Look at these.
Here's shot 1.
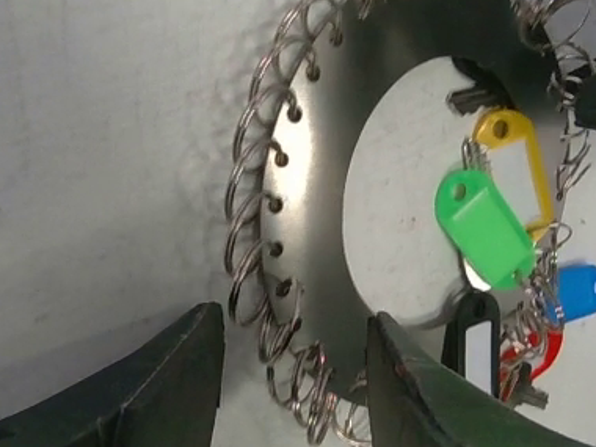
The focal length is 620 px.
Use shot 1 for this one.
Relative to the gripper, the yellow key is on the right.
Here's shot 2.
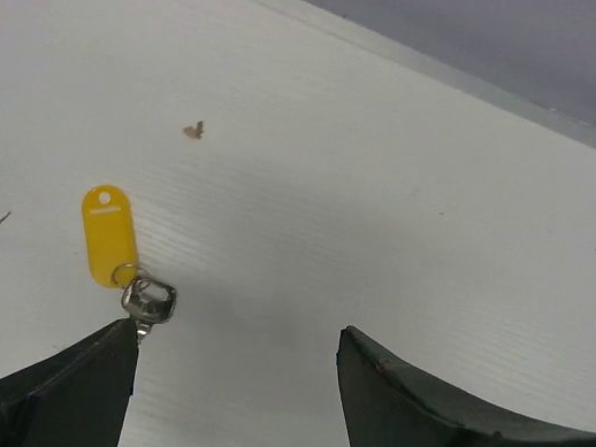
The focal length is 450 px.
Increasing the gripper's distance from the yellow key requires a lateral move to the right.
